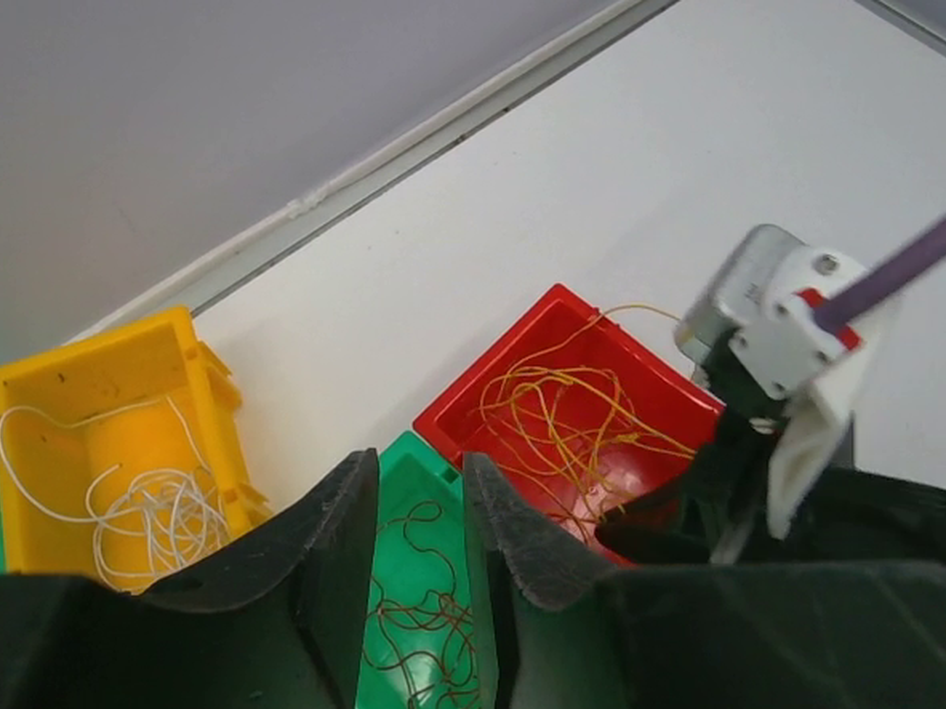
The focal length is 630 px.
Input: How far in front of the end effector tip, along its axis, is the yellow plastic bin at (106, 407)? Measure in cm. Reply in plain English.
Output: About 17.6 cm along the axis.
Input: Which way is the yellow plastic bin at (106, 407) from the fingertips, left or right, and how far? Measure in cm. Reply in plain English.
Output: 22.1 cm left, roughly.
